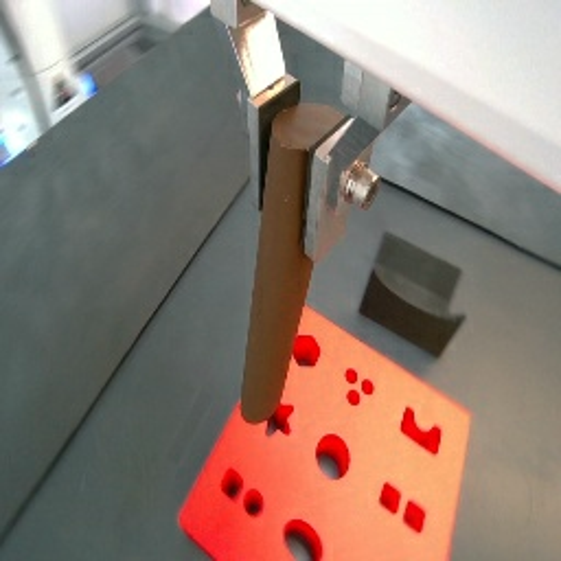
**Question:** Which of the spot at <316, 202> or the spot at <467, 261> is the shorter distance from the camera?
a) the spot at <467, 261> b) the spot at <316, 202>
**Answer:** b

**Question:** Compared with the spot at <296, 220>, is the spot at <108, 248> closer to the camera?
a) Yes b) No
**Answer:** b

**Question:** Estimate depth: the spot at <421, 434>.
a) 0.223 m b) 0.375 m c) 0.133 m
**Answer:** b

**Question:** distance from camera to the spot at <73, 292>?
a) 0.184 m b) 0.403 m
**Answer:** b

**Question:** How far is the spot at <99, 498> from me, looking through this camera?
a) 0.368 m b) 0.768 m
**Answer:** a

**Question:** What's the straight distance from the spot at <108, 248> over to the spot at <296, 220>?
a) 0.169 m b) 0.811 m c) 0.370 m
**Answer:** c

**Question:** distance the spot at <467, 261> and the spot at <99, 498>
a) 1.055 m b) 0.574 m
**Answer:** b

